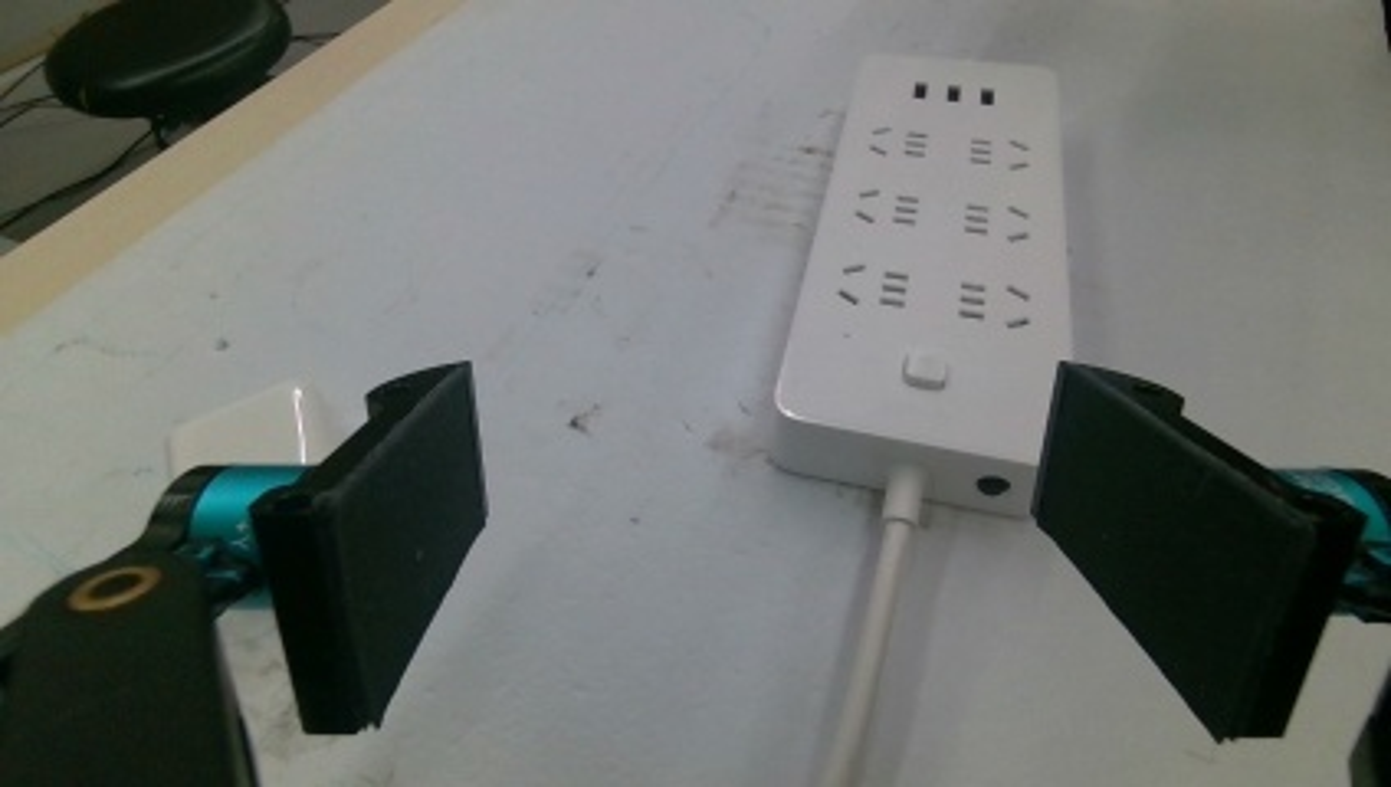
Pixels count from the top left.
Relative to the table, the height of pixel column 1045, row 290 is 3 cm.
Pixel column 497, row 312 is 0 cm above the table.
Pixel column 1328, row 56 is 0 cm above the table.
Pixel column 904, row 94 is 3 cm above the table.
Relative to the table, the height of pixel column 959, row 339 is 3 cm.
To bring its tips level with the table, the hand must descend 11 cm.
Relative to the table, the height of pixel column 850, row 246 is 3 cm.
